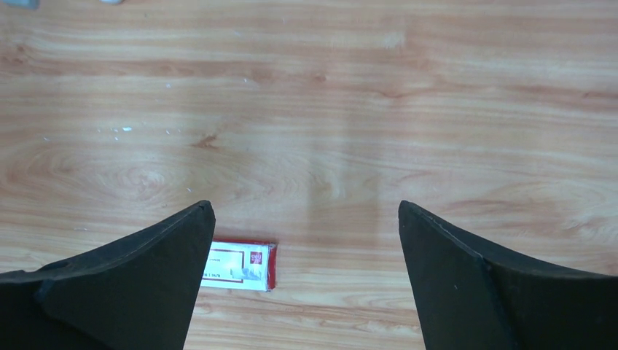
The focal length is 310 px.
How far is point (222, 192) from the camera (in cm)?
27.1
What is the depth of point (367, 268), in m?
0.26
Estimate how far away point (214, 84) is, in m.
0.27
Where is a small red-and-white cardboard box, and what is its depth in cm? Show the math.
Position in the image: (239, 269)
Endpoints: (237, 288), (241, 241)
Size in pixels = sqrt((241 - 237)^2 + (288 - 241)^2) = 47 px
Actual size: about 4.0 cm
Depth = focal length * actual size / size in pixels = 310 * 4.0 / 47 = 26.4 cm
